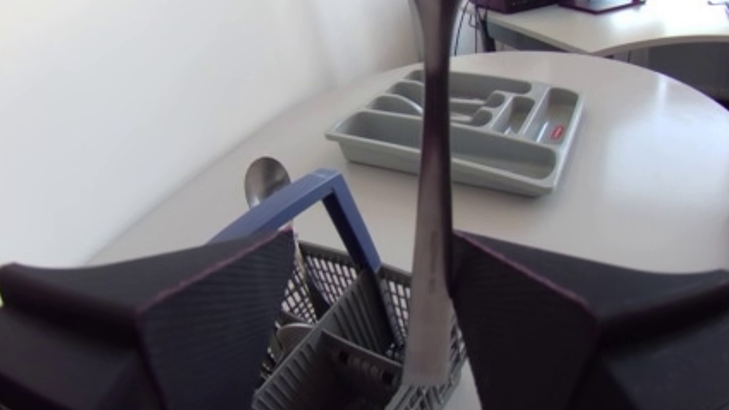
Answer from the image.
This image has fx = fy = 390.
[request] Between the spot at pixel (391, 84) and the spot at pixel (407, 223), what's closest to the camera?
[reply] The spot at pixel (407, 223)
[request] What's the camera depth reading for the spot at pixel (86, 7)?
[reply] 464mm
[request] how far is the spot at pixel (225, 102) from the spot at pixel (86, 7) in real life
[reply] 354mm
[request] does the camera sit more than 1000mm from the spot at pixel (180, 90)
Answer yes or no.
[reply] No
[request] Compared with the spot at pixel (225, 102), is the spot at pixel (361, 283) farther from the camera? Answer yes or no.
[reply] No
[request] Checking: how far is the spot at pixel (649, 160) from the spot at pixel (407, 223)?
[reply] 361mm
[request] What depth does the camera see the spot at pixel (649, 160) at?
[reply] 446mm
